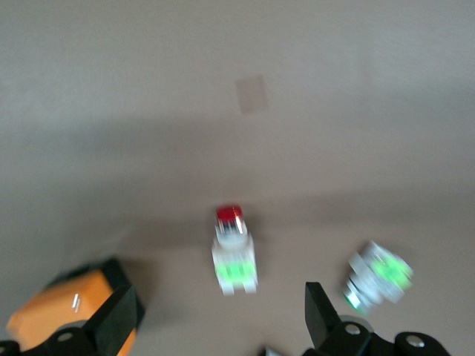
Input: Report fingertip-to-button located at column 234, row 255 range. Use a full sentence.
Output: Measured from the fingertips, the button located at column 234, row 255 is 0.10 m away.
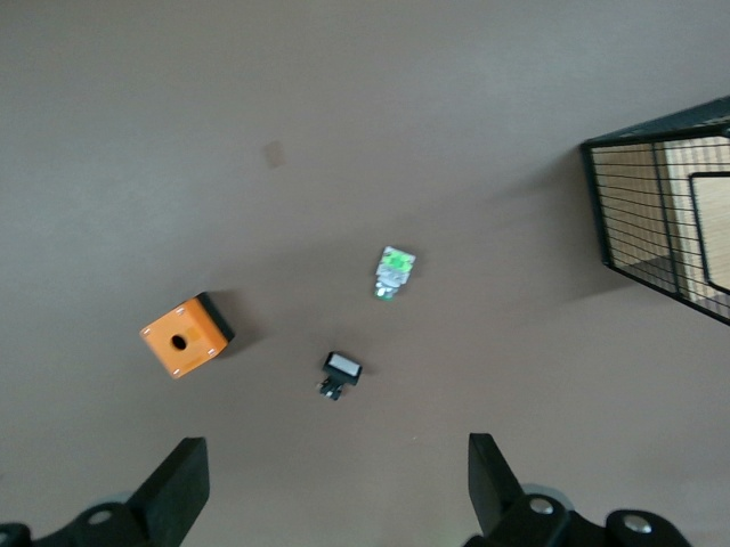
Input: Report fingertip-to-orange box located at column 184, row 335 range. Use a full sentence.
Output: Measured from the fingertips, the orange box located at column 184, row 335 is 0.44 m away.
